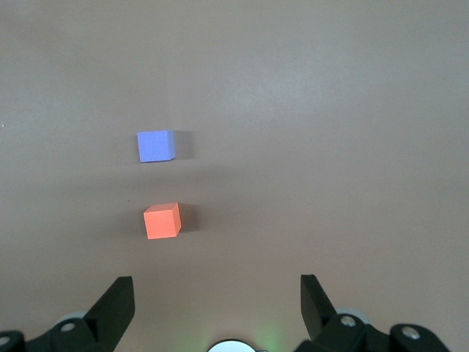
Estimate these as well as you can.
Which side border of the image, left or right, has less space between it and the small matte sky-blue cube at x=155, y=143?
Left
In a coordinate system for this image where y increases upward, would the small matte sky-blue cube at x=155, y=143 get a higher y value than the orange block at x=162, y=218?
Yes
